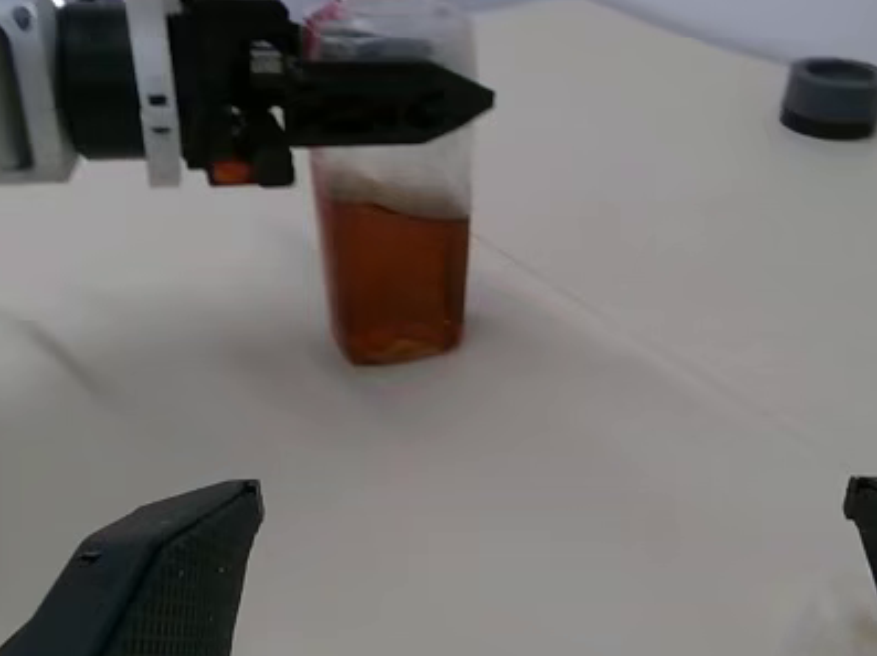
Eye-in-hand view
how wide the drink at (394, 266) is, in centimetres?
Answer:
A gripper closing on the drink at (394, 266) needs an opening of about 5.6 cm.
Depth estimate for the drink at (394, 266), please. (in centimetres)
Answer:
In this image, the depth of the drink at (394, 266) is roughly 33.9 cm.
